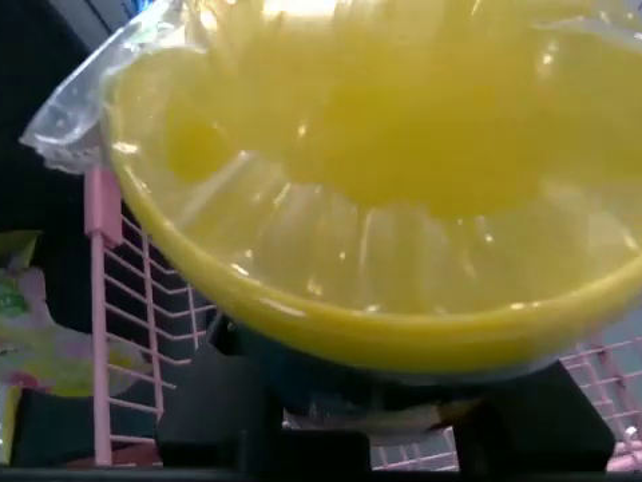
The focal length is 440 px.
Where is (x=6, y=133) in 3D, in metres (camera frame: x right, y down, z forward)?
(-0.312, -0.107, 0.433)

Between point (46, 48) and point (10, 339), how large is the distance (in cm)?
23.9

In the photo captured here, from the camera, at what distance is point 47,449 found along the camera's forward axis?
45.7 cm

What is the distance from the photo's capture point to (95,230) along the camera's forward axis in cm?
29.4

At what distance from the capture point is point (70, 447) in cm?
45.3

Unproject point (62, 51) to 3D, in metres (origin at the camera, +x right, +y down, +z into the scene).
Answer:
(-0.216, -0.158, 0.365)

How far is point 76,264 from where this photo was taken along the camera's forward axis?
53.4cm

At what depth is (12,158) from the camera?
0.464m

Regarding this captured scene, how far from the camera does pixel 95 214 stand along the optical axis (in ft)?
0.986

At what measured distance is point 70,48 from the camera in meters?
0.364

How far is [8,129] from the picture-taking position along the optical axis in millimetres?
428

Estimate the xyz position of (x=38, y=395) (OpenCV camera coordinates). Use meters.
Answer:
(-0.310, 0.170, 0.479)

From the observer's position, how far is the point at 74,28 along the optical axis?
355mm
